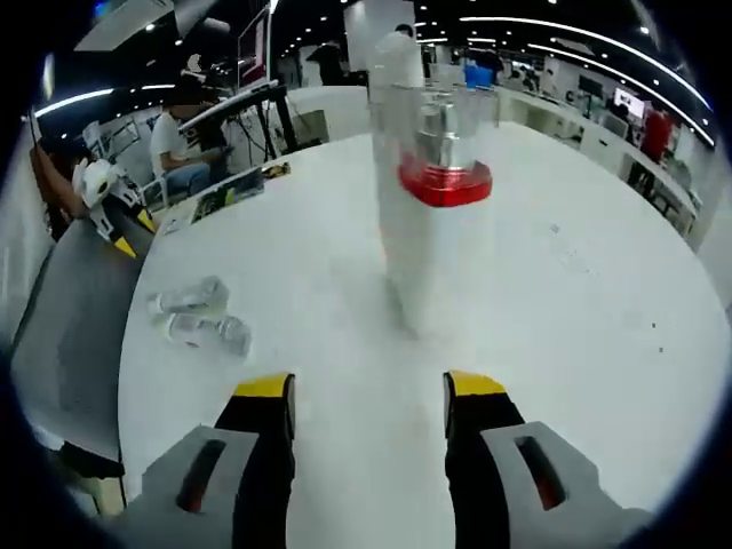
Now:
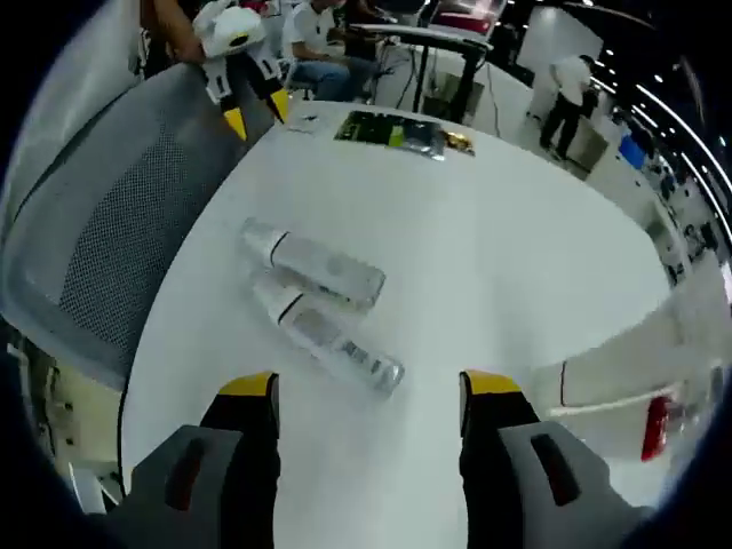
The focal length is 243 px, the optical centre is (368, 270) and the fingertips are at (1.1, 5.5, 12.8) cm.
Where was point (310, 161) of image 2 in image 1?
[180, 247]
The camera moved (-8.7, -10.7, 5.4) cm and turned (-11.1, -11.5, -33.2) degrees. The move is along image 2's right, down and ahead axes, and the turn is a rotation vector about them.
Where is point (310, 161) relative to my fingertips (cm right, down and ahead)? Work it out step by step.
In image 1: (180, 247)
Lens distortion: too large to triangulate
Depth ≈ 27.3 cm
Right of the camera ≈ -7.2 cm
Down from the camera ≈ -13.5 cm
Offset = (right, down, depth) - fingertips = (-7.2, -13.5, 27.3) - (1.1, 5.5, 12.8) = (-8.3, -19.0, 14.5) cm
If I closed now, would that point be between the fingertips? no
